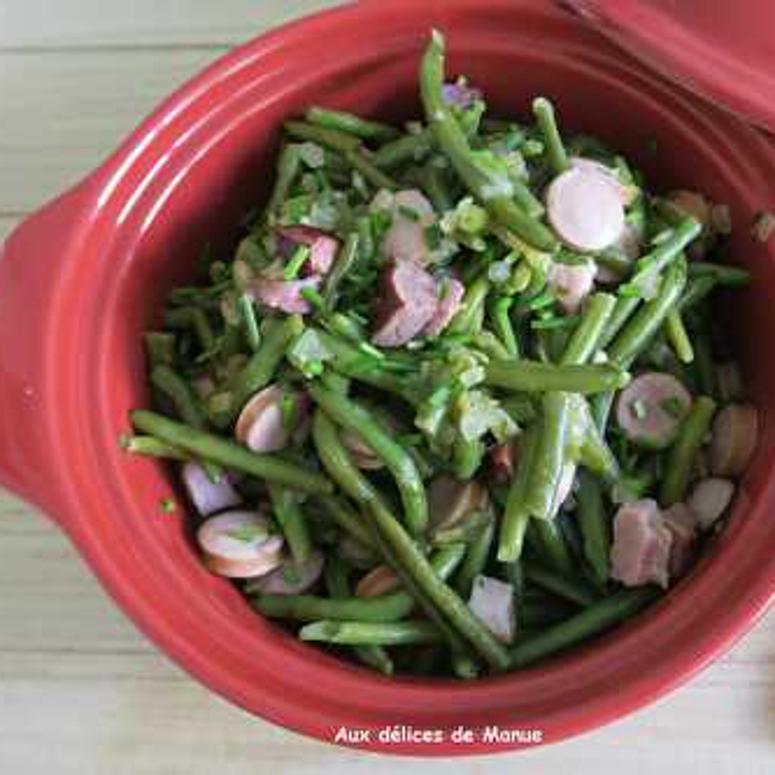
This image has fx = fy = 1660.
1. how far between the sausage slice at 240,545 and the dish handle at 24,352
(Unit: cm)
8.7 centimetres
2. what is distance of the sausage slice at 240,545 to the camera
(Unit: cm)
51.1 centimetres
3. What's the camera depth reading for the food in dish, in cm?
49.5 centimetres
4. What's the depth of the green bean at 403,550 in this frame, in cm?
50.3 centimetres
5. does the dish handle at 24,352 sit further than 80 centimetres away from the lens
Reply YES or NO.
NO
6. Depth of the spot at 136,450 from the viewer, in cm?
51.4 centimetres
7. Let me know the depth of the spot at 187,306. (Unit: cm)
55.5 centimetres
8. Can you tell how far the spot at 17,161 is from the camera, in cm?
61.5 centimetres
